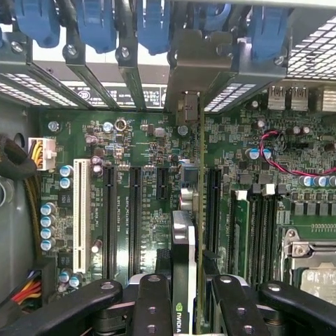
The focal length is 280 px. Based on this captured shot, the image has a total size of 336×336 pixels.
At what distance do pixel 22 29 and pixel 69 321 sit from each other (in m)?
0.096

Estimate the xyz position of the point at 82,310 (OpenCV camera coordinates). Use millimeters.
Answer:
(-26, 43, 83)

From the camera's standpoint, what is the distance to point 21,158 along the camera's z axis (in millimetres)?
178

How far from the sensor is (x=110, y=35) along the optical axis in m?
0.098

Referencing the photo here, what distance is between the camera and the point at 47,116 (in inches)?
8.41

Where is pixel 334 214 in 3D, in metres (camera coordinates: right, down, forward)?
(0.138, 0.039, 0.223)

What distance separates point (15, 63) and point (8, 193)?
10.2cm

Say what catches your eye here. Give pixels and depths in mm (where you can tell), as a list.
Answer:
- motherboard (151, 210): 220 mm
- gpu (184, 241)

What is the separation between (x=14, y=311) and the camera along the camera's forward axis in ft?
0.554

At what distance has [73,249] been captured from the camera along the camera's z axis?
20.7cm

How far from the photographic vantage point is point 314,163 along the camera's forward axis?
0.733 ft

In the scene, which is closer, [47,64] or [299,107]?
[47,64]

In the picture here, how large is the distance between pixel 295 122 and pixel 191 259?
0.150 metres

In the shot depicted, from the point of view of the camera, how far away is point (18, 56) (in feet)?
0.349

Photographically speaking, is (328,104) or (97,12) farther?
(328,104)

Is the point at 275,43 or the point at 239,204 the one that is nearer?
the point at 275,43

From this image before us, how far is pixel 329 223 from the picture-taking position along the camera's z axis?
0.738 ft

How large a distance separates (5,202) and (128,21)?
14.3 centimetres
